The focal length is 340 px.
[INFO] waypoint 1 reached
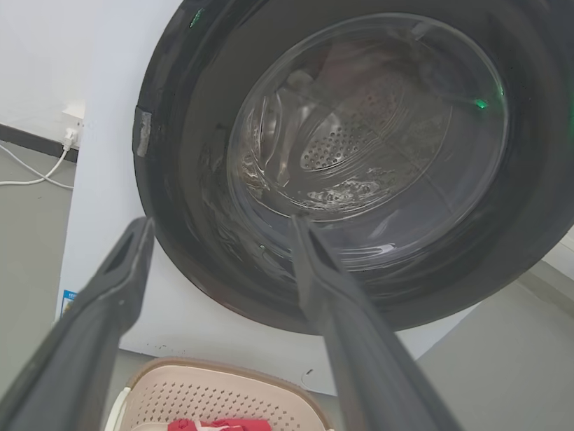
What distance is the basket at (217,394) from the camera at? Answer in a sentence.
The camera is 52.3 cm from the basket at (217,394).
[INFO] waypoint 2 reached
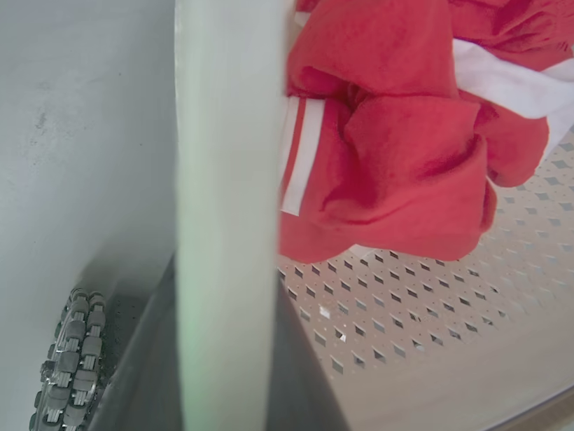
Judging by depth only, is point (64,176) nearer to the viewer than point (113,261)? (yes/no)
Yes.
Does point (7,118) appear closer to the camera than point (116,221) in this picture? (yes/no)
Yes.
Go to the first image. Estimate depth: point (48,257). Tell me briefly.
67.7 cm from the camera.
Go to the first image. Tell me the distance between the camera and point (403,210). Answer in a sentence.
Its depth is about 49.2 cm.
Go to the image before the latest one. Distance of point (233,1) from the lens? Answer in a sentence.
Its depth is about 27.3 cm.
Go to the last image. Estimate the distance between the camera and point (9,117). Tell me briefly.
35.8 cm, roughly.
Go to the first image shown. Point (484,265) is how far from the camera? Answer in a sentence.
That's 45.8 cm.
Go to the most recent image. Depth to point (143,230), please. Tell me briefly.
Close to 48.2 cm.
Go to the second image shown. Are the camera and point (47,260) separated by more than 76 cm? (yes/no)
No.
